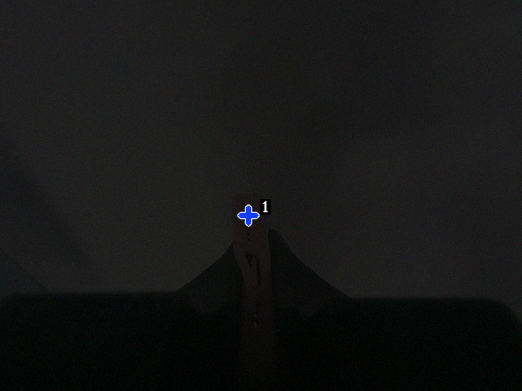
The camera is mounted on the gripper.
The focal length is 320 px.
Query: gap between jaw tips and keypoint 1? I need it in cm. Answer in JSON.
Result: {"result_cm": 3.5}
